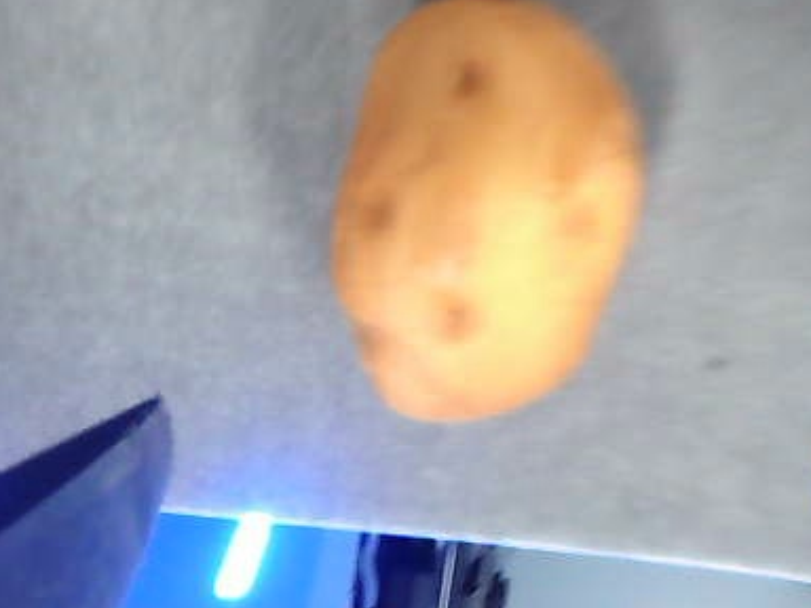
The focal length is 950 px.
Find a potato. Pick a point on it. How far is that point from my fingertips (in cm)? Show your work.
Where the fingertips would meet: pixel (514, 423), depth: about 13.4 cm
Potato: pixel (486, 212), depth: about 19.1 cm
Ahead = object depth - fingertip depth = 19.1 - 13.4 = 5.7 cm
Right of the fingertips: about -0.6 cm
Down from the fingertips: about -3.2 cm
Total distance = sqrt(ahead^2 + right^2 + down^2) = sqrt(5.7^2 + (-0.6)^2 + (-3.2)^2) = 6.6 cm
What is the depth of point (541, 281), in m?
0.196
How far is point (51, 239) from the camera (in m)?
0.243
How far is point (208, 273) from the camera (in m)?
0.247
